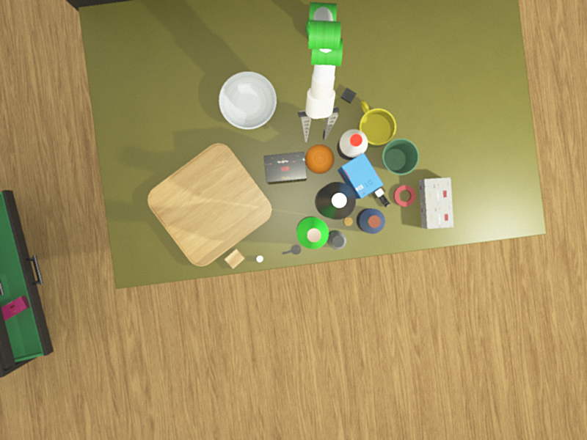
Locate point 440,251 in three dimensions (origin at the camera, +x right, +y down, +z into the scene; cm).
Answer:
(57.3, 12.4, 257.3)

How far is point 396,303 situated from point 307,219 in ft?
3.701

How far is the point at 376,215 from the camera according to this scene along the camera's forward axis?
5.374 ft

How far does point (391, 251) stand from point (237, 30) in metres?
0.716

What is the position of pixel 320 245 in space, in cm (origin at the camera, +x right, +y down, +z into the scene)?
(6.3, 6.0, 156.1)

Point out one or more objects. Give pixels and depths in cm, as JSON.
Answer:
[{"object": "block", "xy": [234, 258], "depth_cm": 173.5}]

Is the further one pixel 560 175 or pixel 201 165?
pixel 560 175

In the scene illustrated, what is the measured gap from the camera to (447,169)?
1.754m

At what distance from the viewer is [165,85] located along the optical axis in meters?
1.750

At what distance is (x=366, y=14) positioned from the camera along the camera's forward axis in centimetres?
174.6

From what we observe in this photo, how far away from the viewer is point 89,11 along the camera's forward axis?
5.730 feet

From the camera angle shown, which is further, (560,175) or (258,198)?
(560,175)

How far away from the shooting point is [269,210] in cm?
175.3

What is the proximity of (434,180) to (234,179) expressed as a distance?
0.519m

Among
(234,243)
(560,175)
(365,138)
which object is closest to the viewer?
(365,138)

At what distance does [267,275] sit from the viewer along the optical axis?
257.6 cm

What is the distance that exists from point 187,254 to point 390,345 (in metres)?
1.133

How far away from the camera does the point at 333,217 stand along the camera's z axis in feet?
4.971
